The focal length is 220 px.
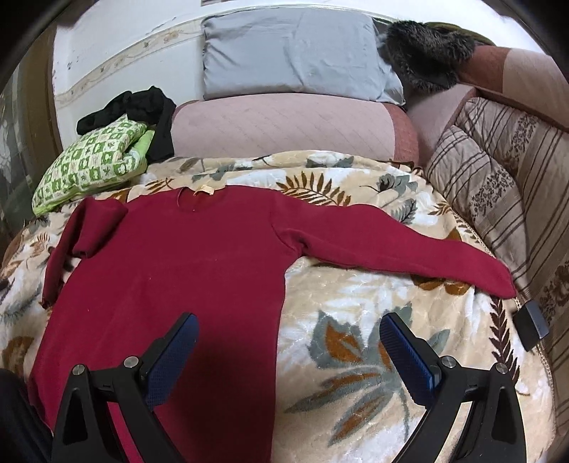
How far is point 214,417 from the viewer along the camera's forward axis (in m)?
0.14

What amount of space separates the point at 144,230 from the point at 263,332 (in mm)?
279

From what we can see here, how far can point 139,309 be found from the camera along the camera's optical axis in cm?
21.1

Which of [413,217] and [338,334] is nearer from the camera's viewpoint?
[338,334]

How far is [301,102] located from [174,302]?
1.858ft

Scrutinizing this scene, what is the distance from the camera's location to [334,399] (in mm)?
160

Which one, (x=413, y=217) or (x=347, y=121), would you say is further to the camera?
(x=347, y=121)

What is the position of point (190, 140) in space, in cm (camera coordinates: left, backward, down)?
(26.4, -51.2, -30.7)

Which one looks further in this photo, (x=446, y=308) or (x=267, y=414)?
(x=446, y=308)

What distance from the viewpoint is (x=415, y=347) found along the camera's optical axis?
7.3 centimetres

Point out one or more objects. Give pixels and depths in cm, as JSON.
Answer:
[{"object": "leaf-print blanket", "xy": [356, 321], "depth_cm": 22.0}]

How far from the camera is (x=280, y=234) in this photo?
299mm

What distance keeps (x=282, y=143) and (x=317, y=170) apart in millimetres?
144

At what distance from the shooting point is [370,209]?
0.33 metres

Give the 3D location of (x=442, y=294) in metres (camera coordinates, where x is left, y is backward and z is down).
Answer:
(-0.198, -0.223, 0.054)

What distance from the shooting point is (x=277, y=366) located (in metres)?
0.19

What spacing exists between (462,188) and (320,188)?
1.111 ft

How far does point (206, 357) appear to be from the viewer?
0.18 m
